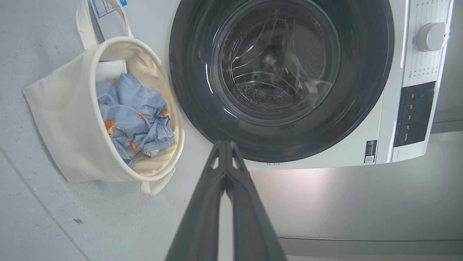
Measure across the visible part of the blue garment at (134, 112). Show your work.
Real span ≈ 20.5 cm
Edge pixels: (120, 74), (151, 157)
Span in the image = √((151 - 120)² + (157 - 74)²) = 89 px
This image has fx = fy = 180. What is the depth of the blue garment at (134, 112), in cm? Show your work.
Depth = focal length × real span / span in the image = 180 × 20.5 / 89 = 41.5 cm
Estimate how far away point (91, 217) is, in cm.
44.6
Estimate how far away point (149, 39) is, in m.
0.47
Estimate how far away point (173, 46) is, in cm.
43.7
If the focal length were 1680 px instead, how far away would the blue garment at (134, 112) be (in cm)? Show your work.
Depth = focal length × real span / span in the image = 1680 × 20.5 / 89 = 387.0 cm
